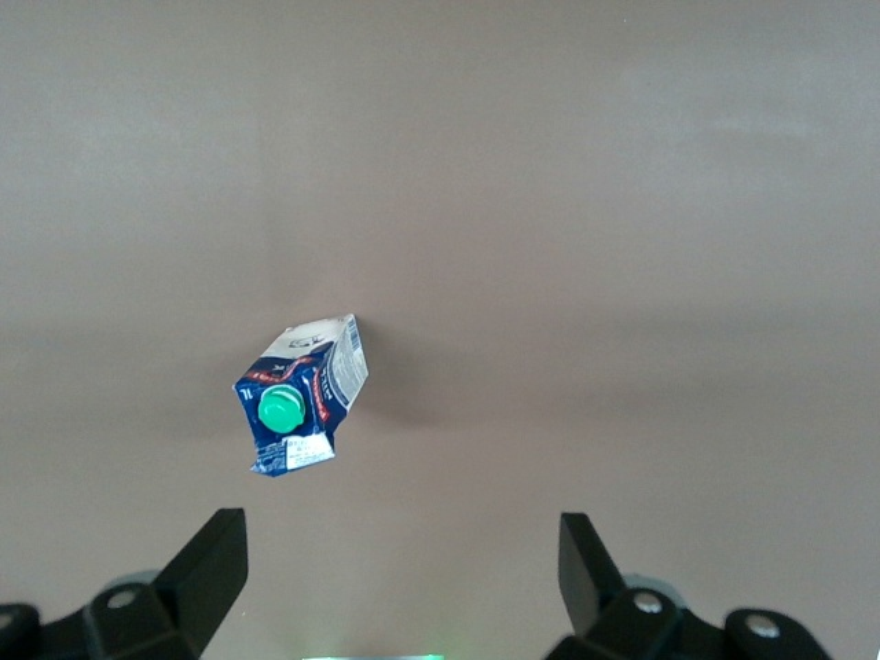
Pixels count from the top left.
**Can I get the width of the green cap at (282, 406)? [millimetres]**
The span of the green cap at (282, 406) from edge to edge is 33 millimetres.

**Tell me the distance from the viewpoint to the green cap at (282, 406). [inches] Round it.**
Measured from the camera, the green cap at (282, 406) is 15 inches away.

